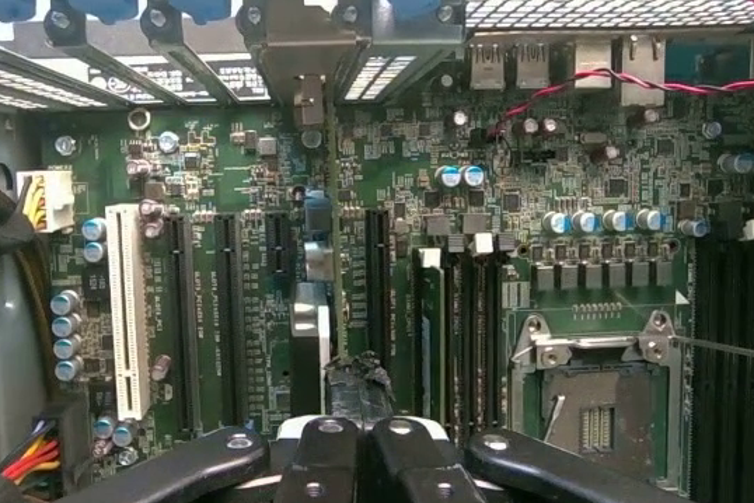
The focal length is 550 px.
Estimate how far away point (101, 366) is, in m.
0.23
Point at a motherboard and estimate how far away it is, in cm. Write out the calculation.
Position in the image: (446, 243)
Edges: (52, 257), (693, 273)
Apparent size = √((693 − 52)² + (273 − 257)²) = 641 px
Real size ≈ 27.3 cm
Depth = focal length × real size ÷ apparent size = 550 × 27.3 ÷ 641 = 23.4 cm
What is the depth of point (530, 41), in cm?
20.5
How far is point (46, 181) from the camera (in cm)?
20.4
